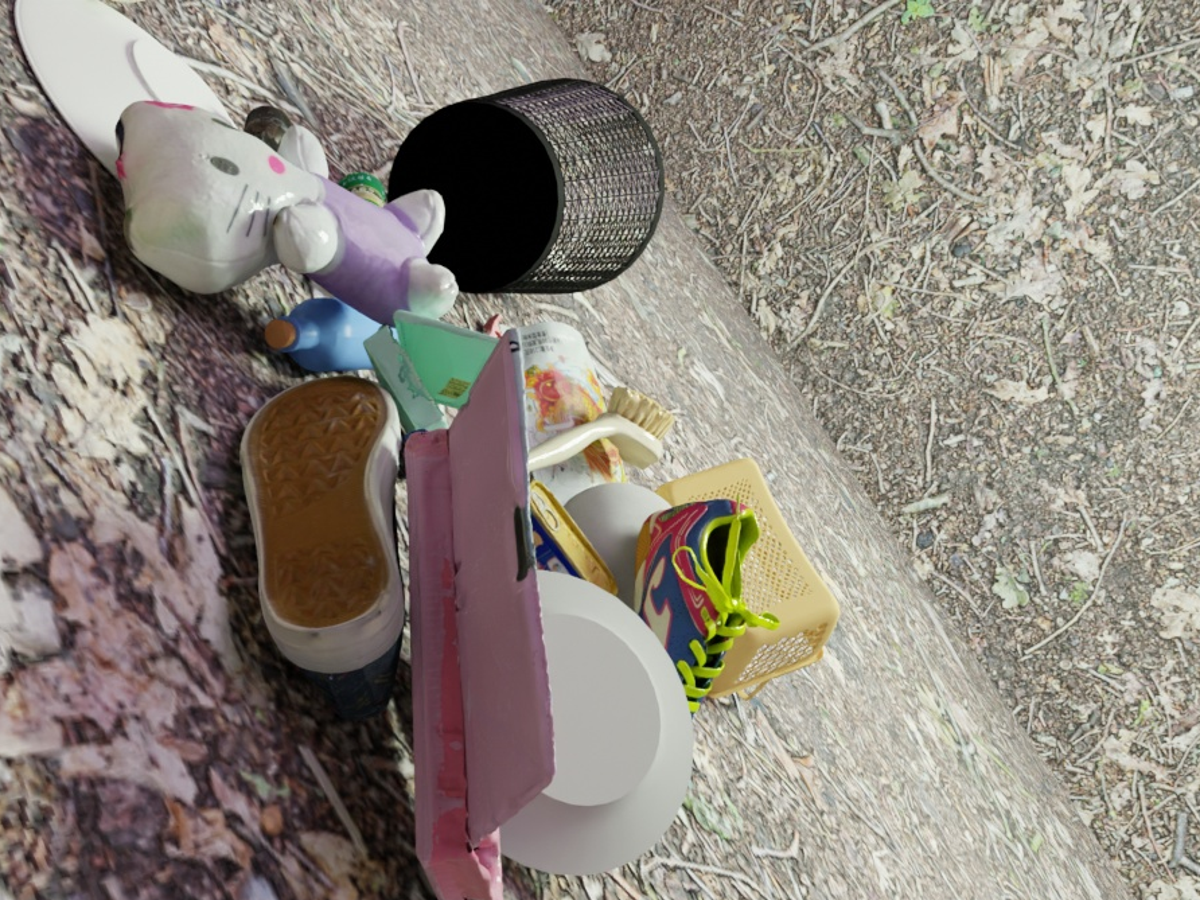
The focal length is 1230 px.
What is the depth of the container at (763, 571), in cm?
109.9
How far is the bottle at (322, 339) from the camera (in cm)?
80.4
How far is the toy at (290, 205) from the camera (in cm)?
74.5
